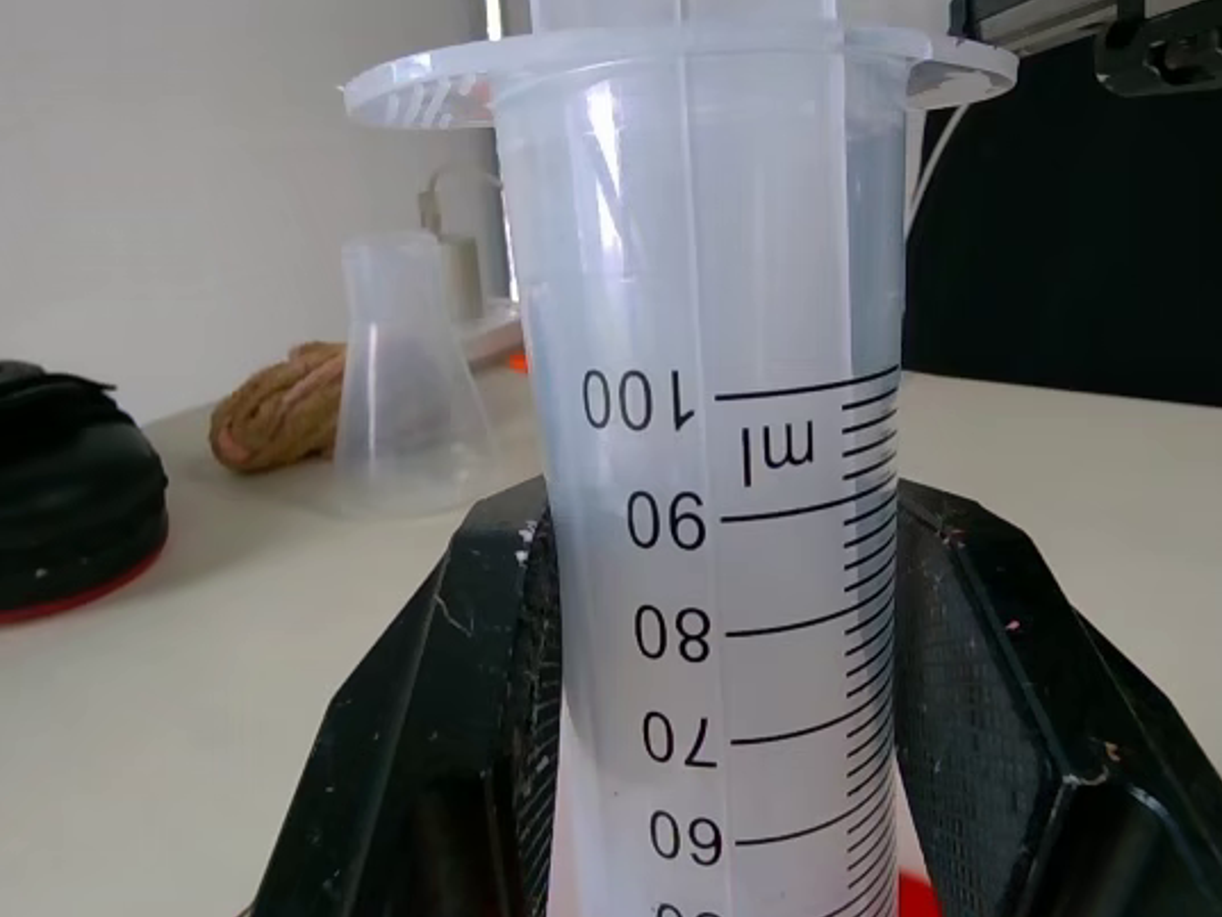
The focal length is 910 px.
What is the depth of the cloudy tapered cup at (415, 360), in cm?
44.9
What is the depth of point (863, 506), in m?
0.080
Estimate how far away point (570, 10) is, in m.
0.079
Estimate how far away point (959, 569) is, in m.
0.075
